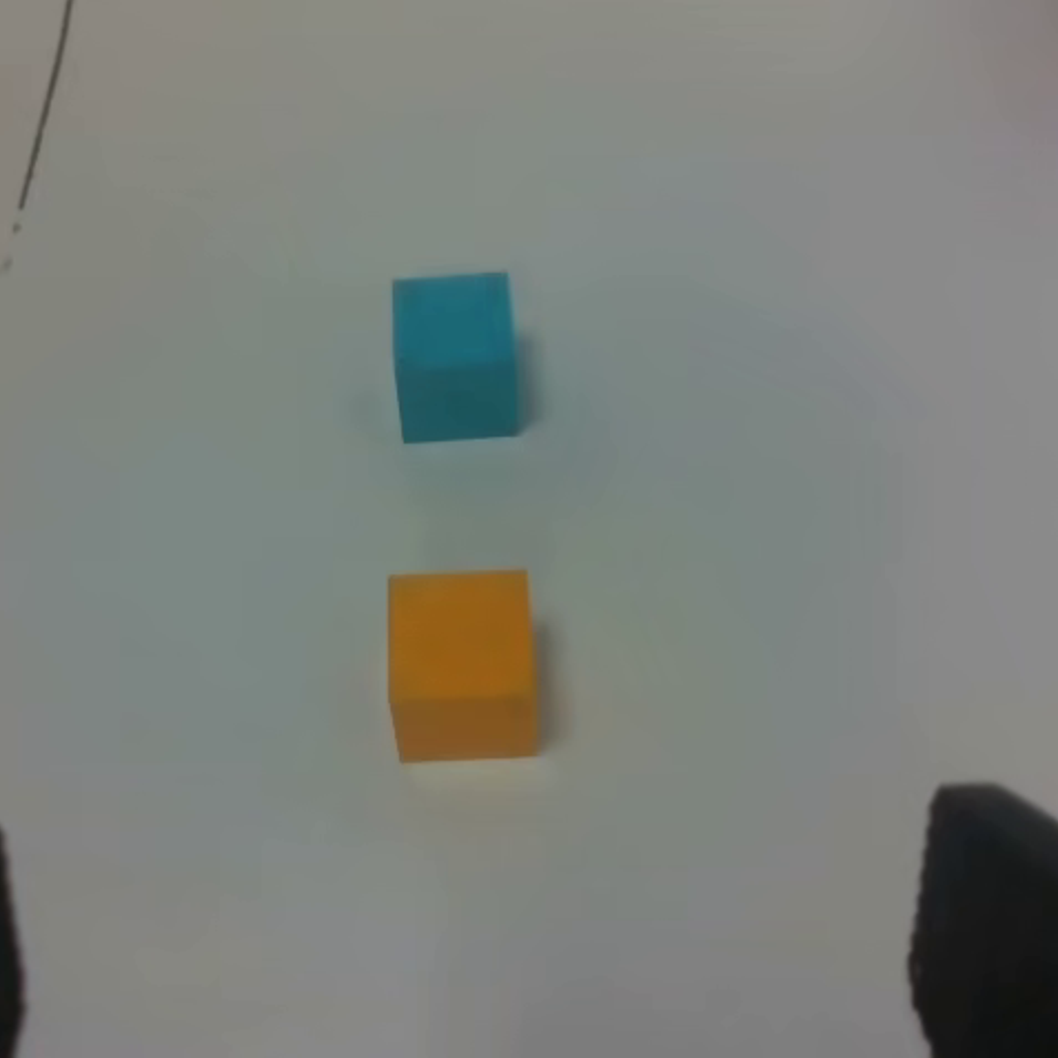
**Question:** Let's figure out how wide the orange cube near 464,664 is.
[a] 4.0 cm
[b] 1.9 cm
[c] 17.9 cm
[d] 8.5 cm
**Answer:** a

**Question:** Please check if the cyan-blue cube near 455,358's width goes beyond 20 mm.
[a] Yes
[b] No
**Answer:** a

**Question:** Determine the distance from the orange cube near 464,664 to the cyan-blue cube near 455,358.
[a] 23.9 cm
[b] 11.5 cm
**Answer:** b

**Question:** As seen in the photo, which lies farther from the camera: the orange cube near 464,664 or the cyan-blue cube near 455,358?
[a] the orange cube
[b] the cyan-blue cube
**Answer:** b

